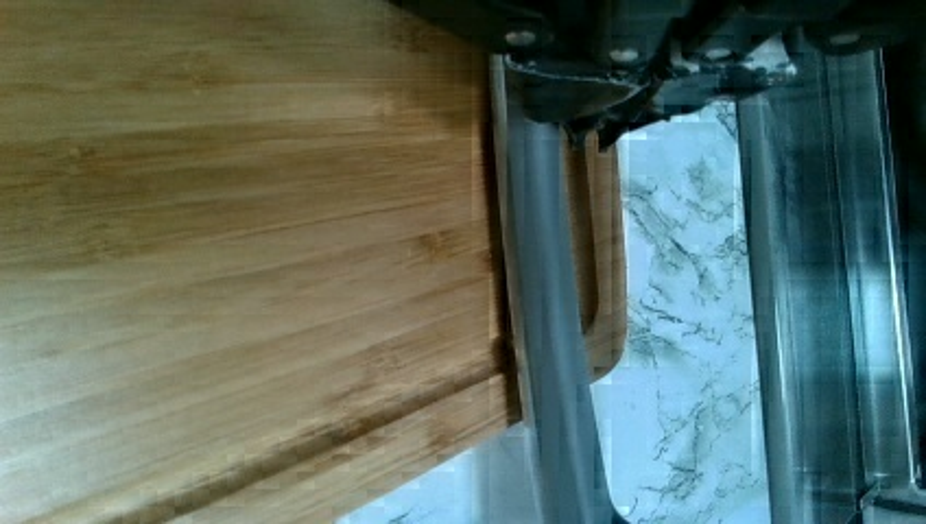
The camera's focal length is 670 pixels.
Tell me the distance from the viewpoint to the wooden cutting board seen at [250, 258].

13.5 cm

